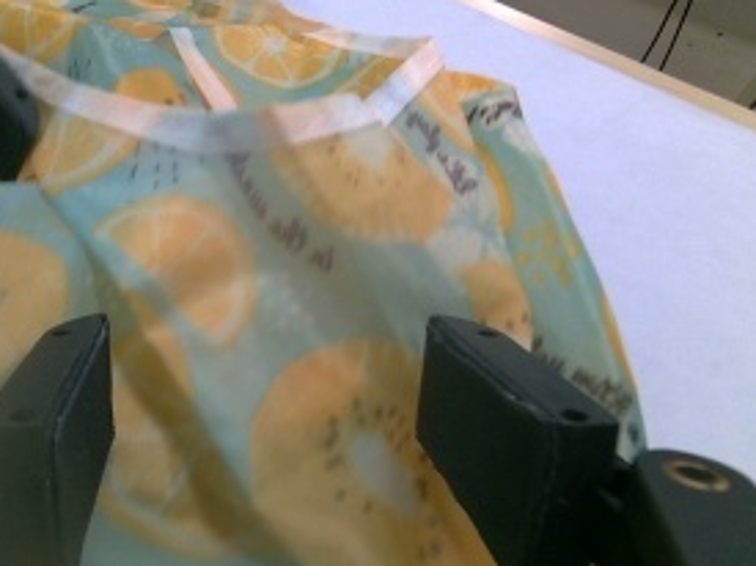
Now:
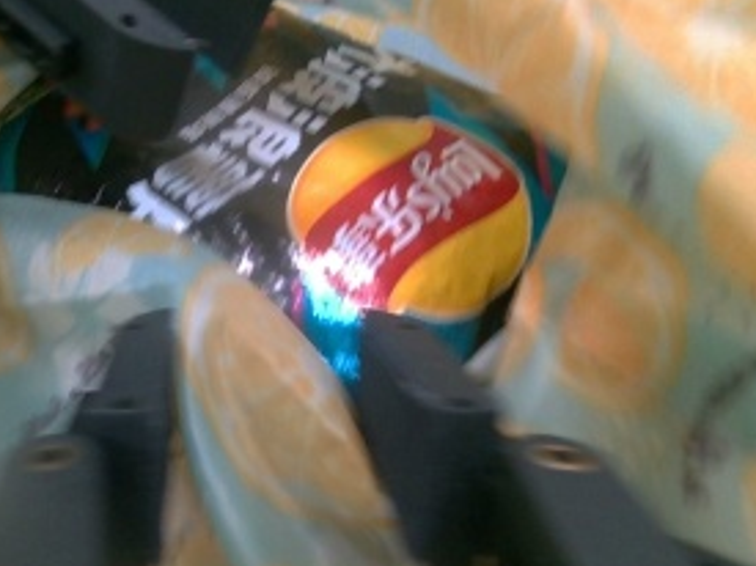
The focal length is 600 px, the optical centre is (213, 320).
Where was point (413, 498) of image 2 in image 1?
on the gripper
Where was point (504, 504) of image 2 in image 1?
on the gripper
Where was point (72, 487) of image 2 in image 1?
on the gripper
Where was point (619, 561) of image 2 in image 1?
on the gripper
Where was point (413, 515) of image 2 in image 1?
on the gripper
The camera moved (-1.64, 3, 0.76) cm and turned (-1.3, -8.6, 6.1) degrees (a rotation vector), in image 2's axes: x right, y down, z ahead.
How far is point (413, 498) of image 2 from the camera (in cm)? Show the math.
Same point in image 1: it moves with the camera, so can't triangulate
Depth ≈ 7.9 cm
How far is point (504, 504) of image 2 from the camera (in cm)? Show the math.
Same point in image 1: it moves with the camera, so can't triangulate
Depth ≈ 6.8 cm
